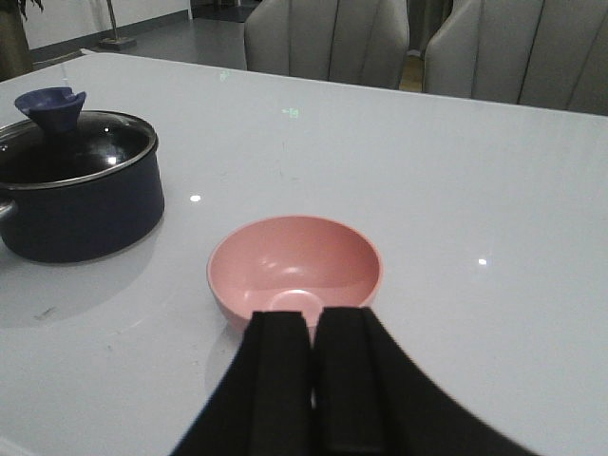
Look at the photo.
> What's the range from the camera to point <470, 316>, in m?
Approx. 0.397 m
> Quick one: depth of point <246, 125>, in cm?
Approx. 74.7 cm
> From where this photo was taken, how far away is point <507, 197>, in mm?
Approx. 564 mm
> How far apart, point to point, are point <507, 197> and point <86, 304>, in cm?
Approx. 47.1 cm
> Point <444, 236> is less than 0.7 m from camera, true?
Yes
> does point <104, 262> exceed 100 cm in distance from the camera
No
